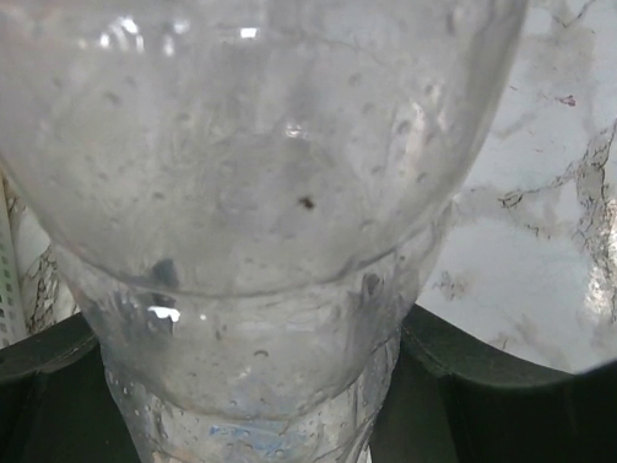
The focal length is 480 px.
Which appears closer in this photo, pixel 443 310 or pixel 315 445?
pixel 315 445

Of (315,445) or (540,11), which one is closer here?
(315,445)

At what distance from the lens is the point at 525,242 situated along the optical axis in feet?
0.900

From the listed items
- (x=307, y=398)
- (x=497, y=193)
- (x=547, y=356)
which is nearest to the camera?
(x=307, y=398)

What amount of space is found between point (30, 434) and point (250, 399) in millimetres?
30

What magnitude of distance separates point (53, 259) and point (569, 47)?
376mm

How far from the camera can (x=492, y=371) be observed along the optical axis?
7.1cm

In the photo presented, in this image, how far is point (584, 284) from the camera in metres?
0.263

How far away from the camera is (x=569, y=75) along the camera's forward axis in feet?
0.949

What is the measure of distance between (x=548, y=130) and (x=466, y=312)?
117 mm

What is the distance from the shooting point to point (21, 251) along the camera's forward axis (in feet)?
1.168

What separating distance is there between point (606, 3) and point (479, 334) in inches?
8.47

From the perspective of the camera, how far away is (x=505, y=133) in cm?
29.0

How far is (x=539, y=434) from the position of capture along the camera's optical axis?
0.048m

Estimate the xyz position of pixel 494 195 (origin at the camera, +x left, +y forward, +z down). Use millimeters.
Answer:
(-108, 284, -21)

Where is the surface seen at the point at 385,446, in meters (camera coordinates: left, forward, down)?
(-0.016, 0.103, 0.045)

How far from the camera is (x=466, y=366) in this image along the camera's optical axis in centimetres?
7.4

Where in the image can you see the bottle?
[256, 159]
